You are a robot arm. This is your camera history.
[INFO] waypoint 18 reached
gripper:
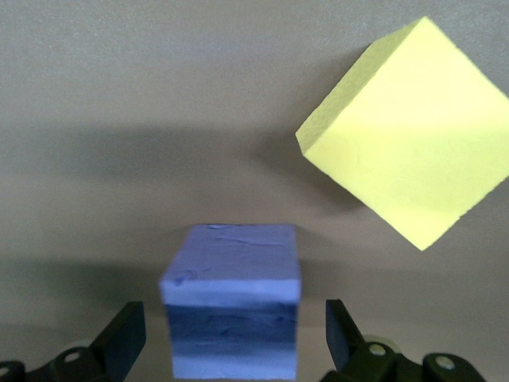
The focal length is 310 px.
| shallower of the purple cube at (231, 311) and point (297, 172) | The purple cube at (231, 311). |
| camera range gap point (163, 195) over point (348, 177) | 3 in. |
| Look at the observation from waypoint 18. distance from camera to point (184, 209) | 7 in. |
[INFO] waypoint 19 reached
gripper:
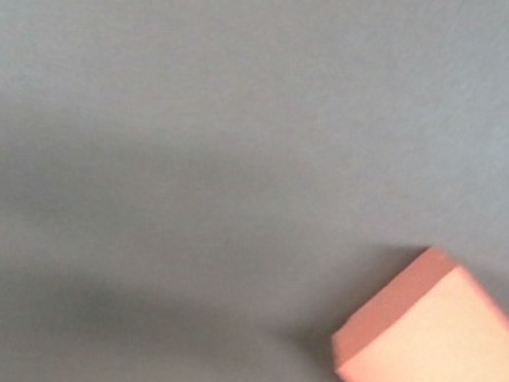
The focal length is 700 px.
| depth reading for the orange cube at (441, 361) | 10 in. |
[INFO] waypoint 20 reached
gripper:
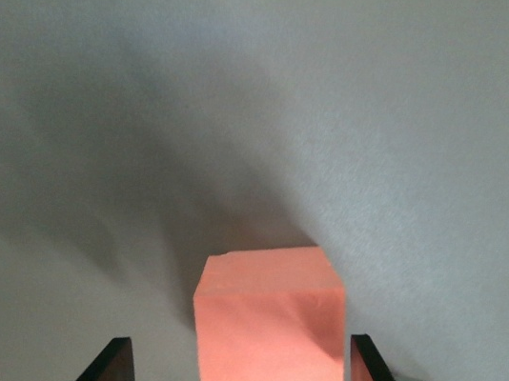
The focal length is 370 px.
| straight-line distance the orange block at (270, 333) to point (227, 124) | 4 in. |
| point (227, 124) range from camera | 8 in. |
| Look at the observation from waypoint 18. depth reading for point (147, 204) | 7 in. |
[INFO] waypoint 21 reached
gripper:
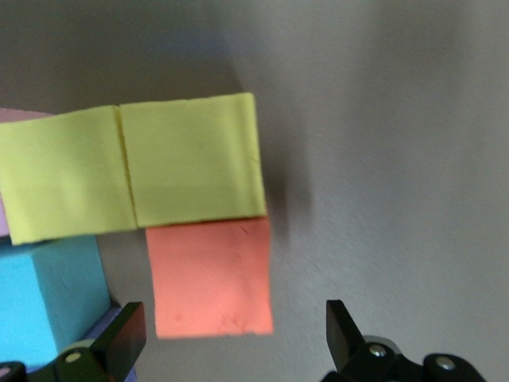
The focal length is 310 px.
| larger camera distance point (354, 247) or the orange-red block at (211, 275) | Point (354, 247). |
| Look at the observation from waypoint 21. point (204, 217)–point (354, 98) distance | 5 in. |
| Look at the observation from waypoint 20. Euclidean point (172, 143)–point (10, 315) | 5 in. |
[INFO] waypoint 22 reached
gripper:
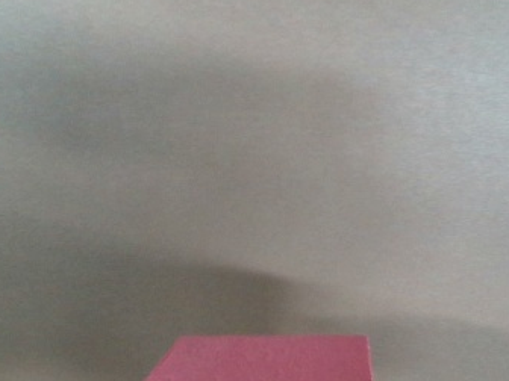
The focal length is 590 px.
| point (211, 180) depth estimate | 9 in. |
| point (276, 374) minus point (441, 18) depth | -3 in. |
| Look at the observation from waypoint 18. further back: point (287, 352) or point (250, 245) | Point (250, 245). |
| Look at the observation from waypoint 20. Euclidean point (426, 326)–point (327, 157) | 5 in. |
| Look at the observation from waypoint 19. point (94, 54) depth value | 13 in. |
